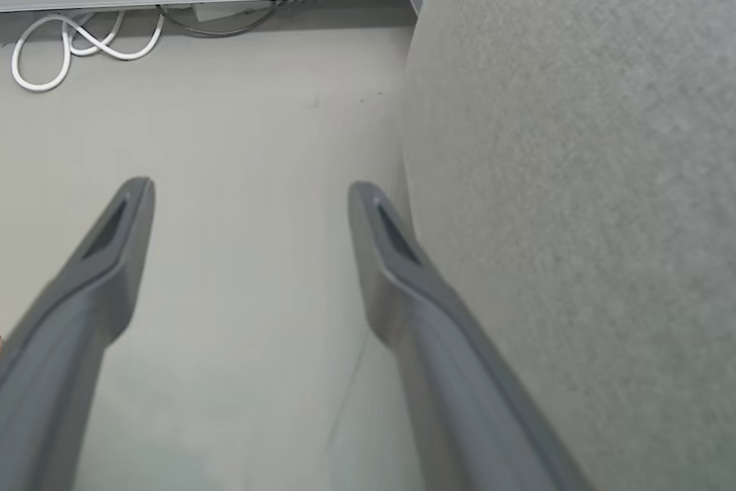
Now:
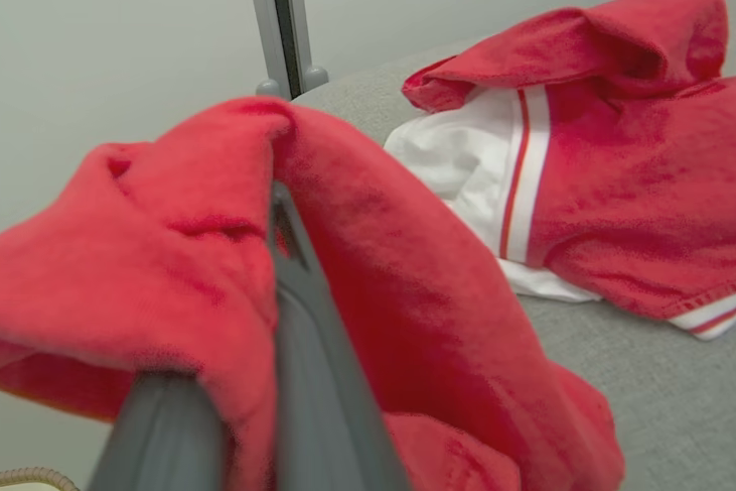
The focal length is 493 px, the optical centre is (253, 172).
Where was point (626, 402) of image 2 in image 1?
out of view
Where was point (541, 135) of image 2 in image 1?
out of view
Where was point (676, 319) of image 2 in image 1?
out of view
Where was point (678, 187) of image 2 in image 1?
out of view
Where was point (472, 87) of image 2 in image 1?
out of view
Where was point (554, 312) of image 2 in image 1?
out of view
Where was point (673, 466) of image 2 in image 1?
out of view
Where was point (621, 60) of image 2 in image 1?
out of view
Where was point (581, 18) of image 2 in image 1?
out of view
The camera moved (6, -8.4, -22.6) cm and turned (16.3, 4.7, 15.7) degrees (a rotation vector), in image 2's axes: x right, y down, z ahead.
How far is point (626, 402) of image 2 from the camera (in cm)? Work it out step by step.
In image 1: out of view, so can't triangulate
Estimated depth ≈ 19.4 cm
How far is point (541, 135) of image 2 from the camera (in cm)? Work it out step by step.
In image 1: out of view, so can't triangulate
Estimated depth ≈ 24.0 cm
